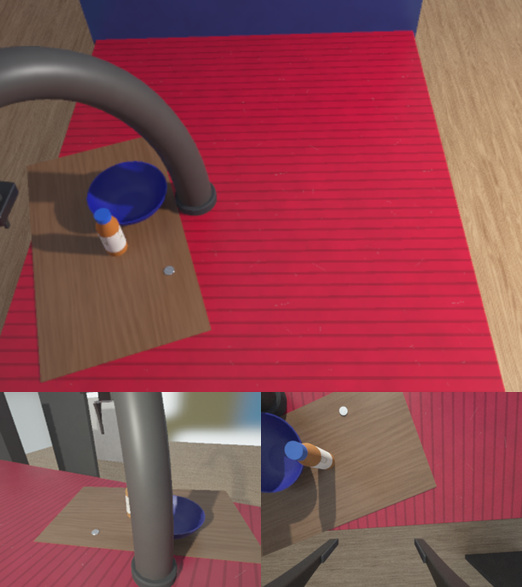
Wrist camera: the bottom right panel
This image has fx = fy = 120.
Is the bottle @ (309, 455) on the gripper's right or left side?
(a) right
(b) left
b
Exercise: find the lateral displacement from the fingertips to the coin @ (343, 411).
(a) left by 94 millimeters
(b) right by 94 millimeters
a
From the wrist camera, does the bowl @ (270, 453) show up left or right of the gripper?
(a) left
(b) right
a
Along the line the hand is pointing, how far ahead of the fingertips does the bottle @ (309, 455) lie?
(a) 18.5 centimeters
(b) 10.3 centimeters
b
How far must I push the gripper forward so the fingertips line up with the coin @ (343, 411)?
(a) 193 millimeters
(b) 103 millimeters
a
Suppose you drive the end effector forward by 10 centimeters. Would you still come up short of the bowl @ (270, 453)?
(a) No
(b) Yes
b
